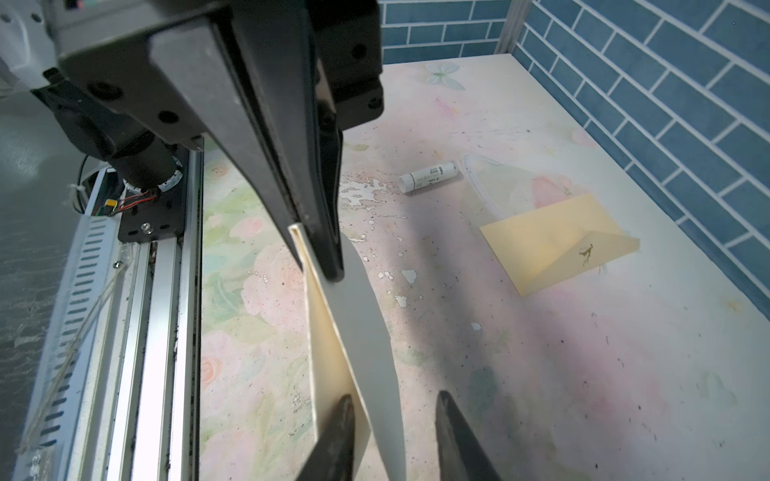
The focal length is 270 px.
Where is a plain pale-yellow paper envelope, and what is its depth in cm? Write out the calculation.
Location: (552, 243)
Opposite edges: (549, 205), (575, 275)
Apparent size = √((575 − 549)² + (275 − 205)²) = 75 px
Real size ≈ 11.4 cm
Depth = focal length × real size / apparent size = 270 × 11.4 / 75 = 41.0 cm
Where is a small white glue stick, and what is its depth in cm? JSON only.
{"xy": [413, 181], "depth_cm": 41.4}
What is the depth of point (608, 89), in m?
0.528
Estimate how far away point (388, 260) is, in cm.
36.6
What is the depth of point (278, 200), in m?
0.083
